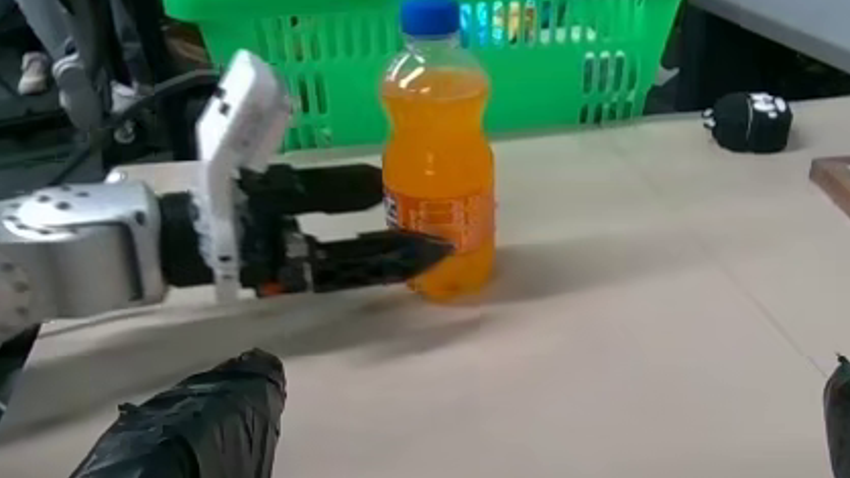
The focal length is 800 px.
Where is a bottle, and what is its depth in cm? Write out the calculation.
Pixel: (436, 84)
Edge pixels: (386, 149), (489, 145)
Span in pixels = sqrt((489 - 386)^2 + (149 - 145)^2) = 103 px
True span ≈ 5.3 cm
Depth = focal length * true span / span in pixels = 800 * 5.3 / 103 = 41.2 cm
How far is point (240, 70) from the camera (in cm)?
36.1
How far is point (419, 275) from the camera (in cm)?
42.7
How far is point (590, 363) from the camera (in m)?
0.387
